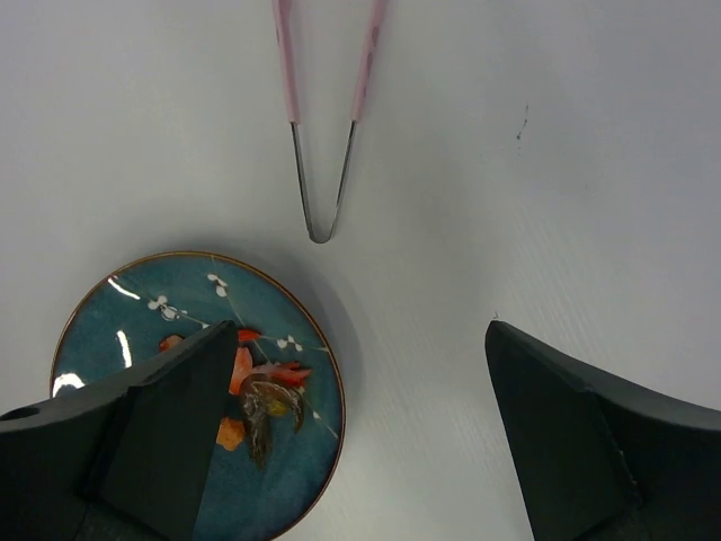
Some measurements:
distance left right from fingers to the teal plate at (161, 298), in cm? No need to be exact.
14 centimetres left.
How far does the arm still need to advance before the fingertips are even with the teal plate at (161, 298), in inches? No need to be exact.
4 inches.
